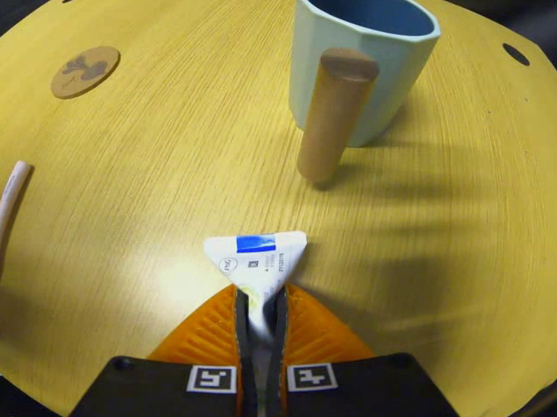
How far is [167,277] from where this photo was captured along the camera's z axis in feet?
0.437

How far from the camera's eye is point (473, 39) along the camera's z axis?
25.1 centimetres

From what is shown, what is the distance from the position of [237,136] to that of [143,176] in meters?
0.064

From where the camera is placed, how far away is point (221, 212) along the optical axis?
0.484 ft

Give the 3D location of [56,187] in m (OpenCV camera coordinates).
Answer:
(-0.147, -0.011, 0.144)

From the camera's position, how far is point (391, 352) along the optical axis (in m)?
0.124

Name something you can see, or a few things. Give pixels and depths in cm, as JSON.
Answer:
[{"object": "cup", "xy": [322, 38], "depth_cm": 9.6}, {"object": "toothpaste", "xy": [259, 263], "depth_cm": 12.9}, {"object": "bench", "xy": [153, 150], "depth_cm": 15.8}]

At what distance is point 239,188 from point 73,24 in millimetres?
361

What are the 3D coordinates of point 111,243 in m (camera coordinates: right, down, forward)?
(-0.092, 0.025, 0.136)

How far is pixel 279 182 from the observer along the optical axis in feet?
0.511

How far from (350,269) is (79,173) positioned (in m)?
0.177

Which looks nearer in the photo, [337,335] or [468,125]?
[337,335]

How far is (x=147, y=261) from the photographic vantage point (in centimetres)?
13.5

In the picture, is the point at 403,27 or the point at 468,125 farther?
the point at 468,125

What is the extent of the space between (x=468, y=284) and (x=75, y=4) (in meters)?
0.628

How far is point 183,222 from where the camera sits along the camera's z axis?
0.144 meters

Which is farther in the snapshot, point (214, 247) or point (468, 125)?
point (468, 125)

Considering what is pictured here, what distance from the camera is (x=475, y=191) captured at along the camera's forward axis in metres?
0.162
